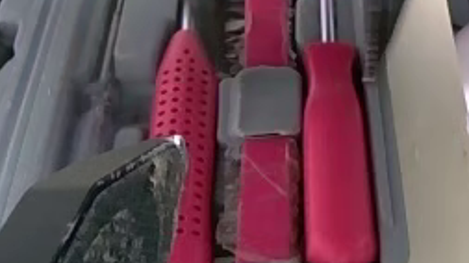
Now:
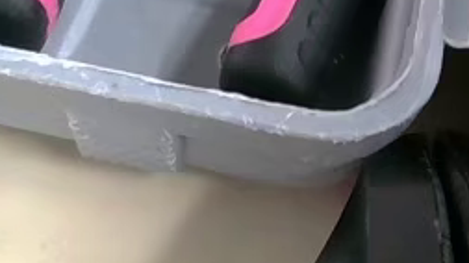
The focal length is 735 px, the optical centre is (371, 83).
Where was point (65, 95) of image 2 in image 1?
out of view
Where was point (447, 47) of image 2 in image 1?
out of view
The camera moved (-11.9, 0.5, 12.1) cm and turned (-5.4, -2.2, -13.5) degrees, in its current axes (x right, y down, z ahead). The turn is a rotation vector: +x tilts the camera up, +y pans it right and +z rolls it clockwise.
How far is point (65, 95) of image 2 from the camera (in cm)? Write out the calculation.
Same point in image 1: out of view, so can't triangulate
Depth by eye: about 7.6 cm
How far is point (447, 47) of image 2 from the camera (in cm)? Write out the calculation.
Same point in image 1: out of view, so can't triangulate
Depth by eye: about 8.7 cm
